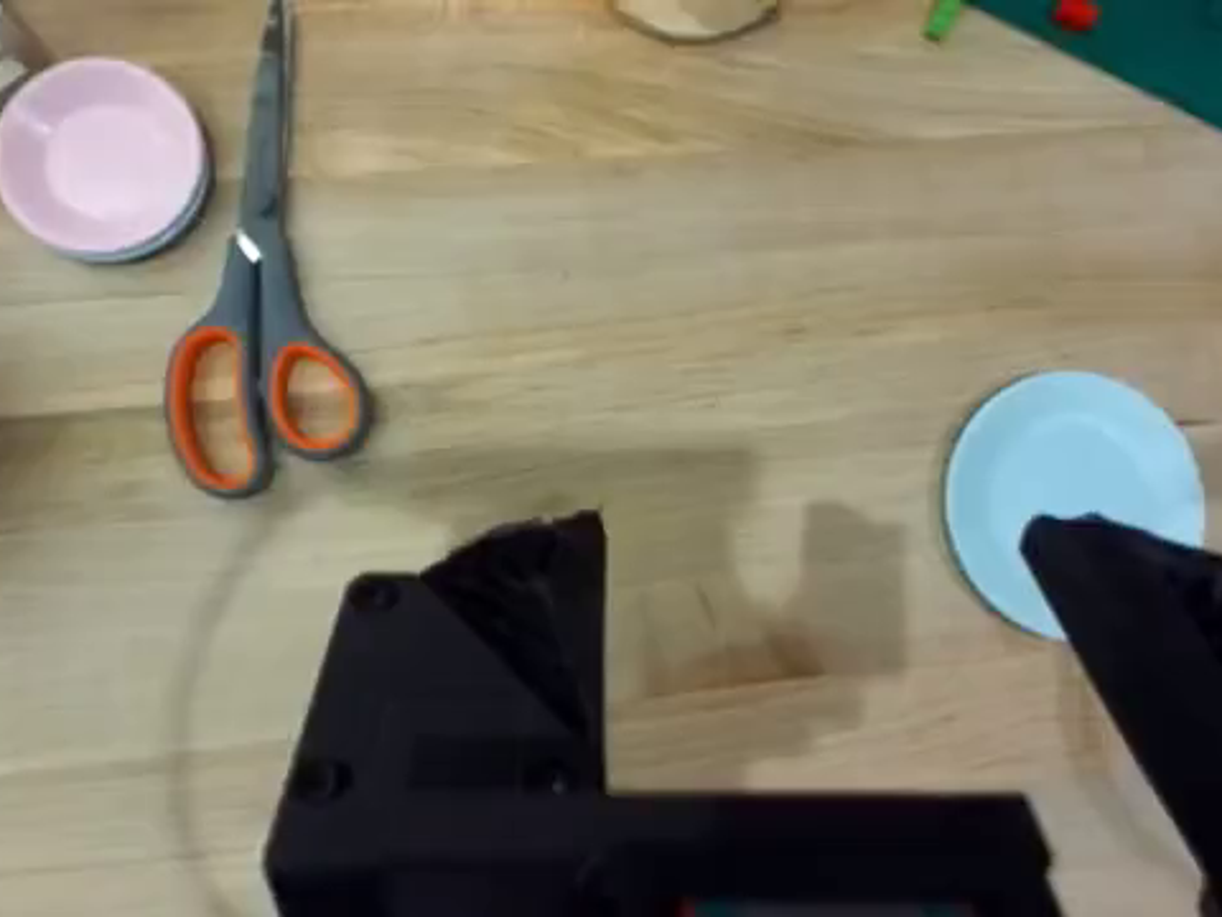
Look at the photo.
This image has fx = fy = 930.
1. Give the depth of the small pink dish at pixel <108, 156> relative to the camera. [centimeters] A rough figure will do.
About 37 cm
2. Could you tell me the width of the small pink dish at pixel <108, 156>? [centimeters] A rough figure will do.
About 9 cm
